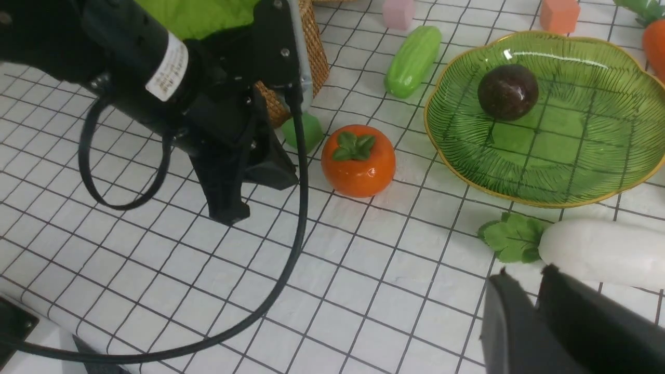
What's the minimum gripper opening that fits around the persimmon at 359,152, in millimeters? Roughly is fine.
80 mm
